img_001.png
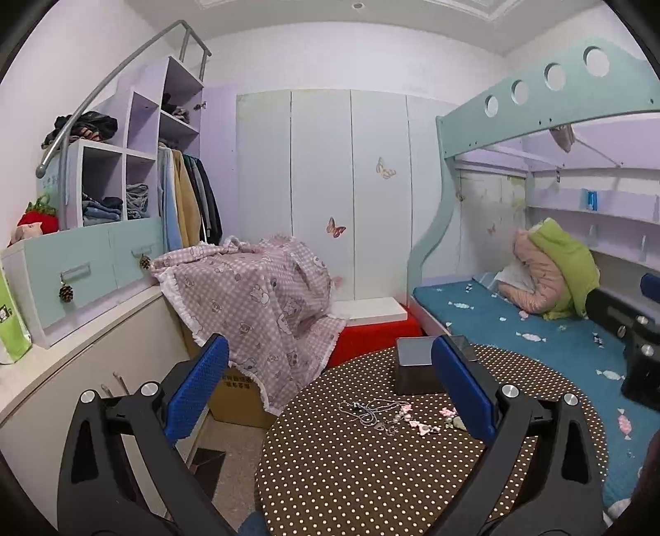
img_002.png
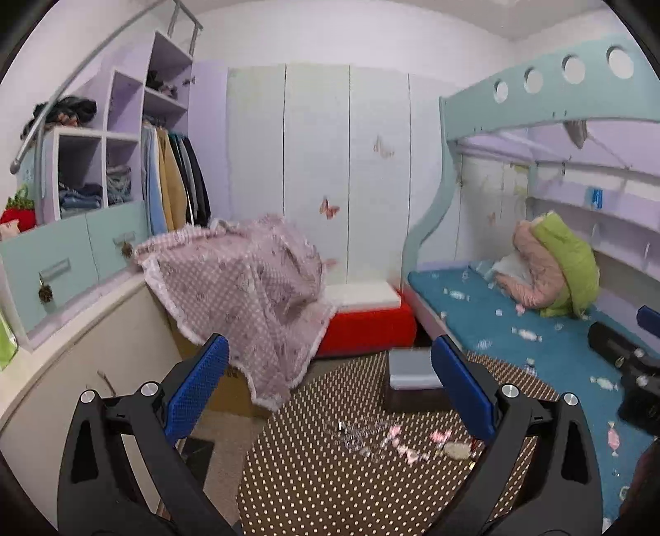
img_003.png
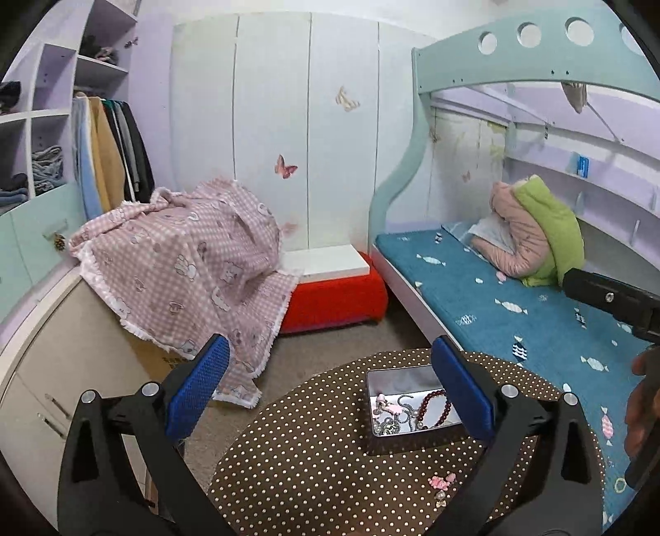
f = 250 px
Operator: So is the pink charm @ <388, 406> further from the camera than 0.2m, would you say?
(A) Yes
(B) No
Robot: A
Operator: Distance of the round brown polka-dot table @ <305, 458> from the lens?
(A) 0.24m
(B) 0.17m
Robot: A
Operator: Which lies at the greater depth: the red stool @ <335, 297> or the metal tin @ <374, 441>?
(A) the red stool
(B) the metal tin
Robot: A
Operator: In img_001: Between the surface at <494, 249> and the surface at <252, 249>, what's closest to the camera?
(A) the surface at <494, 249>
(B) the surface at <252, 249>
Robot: B
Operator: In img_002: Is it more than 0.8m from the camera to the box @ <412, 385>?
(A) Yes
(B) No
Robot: B
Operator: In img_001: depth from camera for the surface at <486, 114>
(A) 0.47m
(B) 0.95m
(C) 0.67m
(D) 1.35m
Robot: B
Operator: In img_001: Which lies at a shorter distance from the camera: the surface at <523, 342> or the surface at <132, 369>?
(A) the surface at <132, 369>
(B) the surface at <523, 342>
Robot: A
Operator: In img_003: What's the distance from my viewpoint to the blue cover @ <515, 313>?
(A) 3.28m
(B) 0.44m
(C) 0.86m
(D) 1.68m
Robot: C
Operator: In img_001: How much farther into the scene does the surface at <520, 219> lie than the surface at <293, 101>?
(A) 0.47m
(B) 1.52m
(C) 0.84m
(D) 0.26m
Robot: D
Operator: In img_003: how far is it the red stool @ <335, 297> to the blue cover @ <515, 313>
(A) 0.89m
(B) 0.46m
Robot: A
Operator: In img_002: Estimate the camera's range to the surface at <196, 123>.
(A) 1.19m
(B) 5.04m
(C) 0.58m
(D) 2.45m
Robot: A
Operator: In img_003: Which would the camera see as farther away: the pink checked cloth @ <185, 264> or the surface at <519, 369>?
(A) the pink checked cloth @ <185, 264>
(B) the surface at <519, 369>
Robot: A
